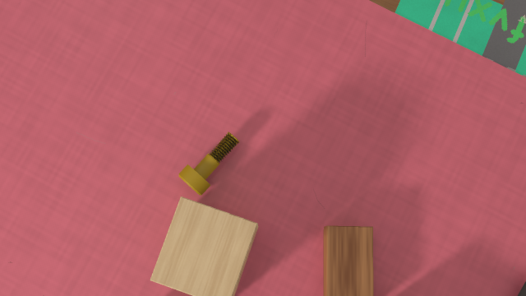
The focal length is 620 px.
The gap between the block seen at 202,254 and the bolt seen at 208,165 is 0.6 centimetres.
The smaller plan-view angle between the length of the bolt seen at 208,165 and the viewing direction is 41°.
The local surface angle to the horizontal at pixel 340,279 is 0°.
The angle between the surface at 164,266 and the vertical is 90°.
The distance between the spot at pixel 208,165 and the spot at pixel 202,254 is 7.0 centimetres.
